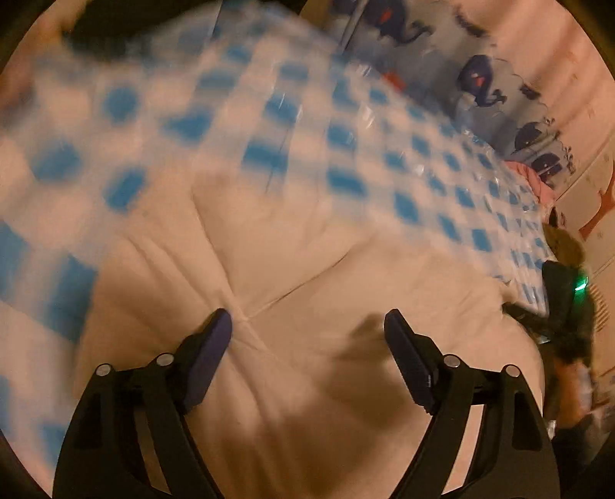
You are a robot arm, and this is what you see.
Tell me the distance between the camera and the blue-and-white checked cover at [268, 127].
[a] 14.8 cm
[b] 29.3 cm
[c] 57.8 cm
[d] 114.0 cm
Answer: b
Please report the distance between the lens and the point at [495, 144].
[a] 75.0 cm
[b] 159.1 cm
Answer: a
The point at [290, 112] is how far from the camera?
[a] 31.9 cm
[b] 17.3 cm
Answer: a
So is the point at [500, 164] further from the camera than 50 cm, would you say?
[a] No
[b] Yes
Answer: b
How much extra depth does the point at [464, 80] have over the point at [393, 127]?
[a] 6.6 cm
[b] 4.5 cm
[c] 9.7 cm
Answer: c
